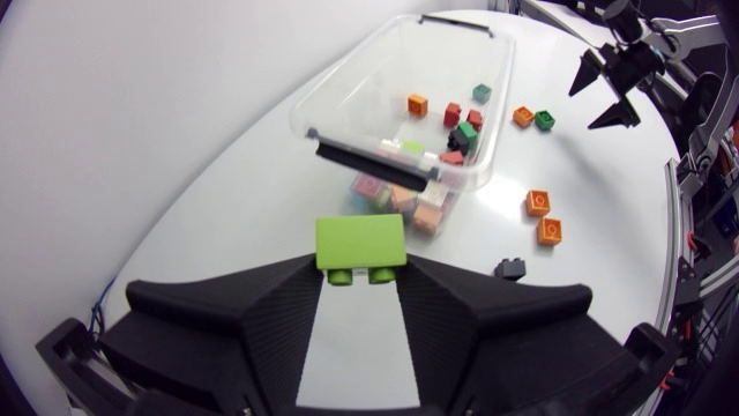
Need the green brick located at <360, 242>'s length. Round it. ~0.03 m
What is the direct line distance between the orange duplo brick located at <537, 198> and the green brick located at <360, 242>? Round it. ~0.33 m
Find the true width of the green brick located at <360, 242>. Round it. ~0.02 m
